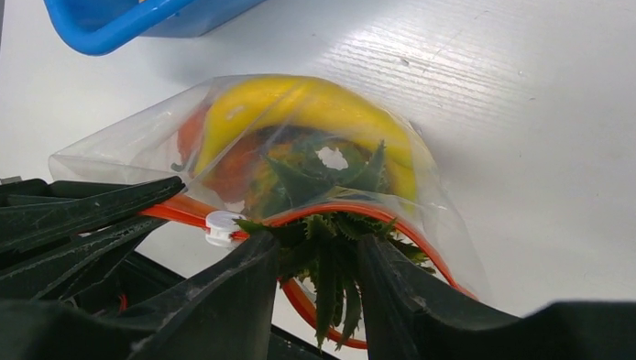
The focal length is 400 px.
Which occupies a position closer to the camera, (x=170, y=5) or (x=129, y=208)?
(x=129, y=208)

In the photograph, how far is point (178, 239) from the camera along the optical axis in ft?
1.511

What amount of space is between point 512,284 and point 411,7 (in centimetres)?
25.8

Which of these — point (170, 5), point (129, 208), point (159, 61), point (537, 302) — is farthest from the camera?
point (159, 61)

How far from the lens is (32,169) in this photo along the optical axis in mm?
529

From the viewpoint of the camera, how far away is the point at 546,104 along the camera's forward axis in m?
0.317

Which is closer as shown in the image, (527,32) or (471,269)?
(527,32)

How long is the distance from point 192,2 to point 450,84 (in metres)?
0.215

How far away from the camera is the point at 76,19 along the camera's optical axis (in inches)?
12.26

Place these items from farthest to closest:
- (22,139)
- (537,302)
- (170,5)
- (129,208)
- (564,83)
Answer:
(22,139) → (537,302) → (564,83) → (170,5) → (129,208)

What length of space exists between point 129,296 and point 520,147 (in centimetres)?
46.7

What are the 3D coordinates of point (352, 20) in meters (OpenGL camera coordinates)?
(0.032, 0.145, -0.361)

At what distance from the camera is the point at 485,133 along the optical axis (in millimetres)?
336

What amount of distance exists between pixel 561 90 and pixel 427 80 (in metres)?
0.106

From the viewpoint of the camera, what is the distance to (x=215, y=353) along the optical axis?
0.069 meters

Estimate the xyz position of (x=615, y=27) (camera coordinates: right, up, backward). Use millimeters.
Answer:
(226, 116, -295)

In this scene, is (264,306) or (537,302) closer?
(264,306)

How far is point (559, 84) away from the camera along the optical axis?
31.3 cm

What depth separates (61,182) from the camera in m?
0.198

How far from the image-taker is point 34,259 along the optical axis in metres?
0.152

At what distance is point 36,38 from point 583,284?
655 mm

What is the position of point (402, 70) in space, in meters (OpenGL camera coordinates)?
(0.076, 0.098, -0.352)
